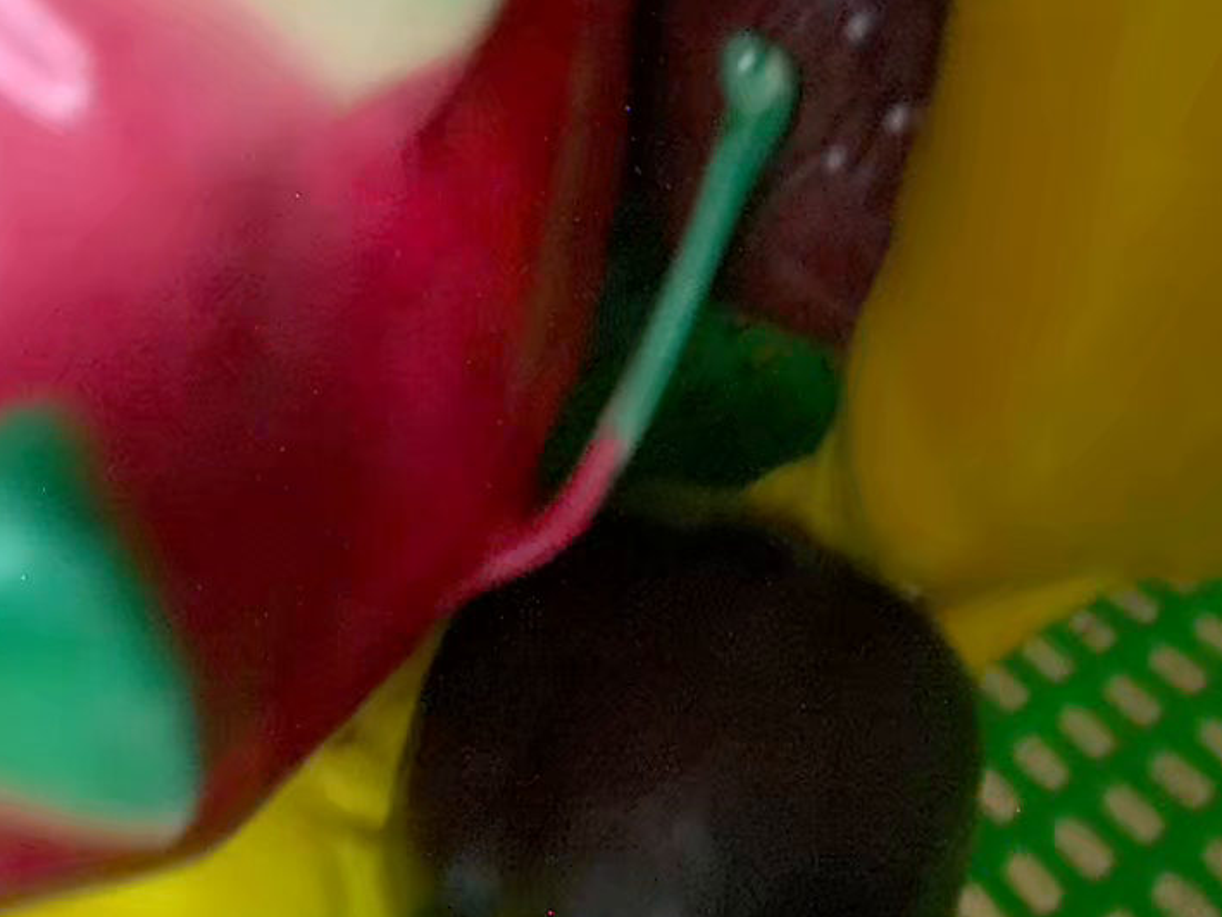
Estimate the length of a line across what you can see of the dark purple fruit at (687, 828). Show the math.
Physical size ≈ 5.5 cm
Endpoints: (406, 765), (957, 890)
Apparent size = √((957 - 406)² + (890 - 765)²) = 565 px
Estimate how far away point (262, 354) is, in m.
0.064
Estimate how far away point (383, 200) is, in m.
0.065
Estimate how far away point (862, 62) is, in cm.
9.7
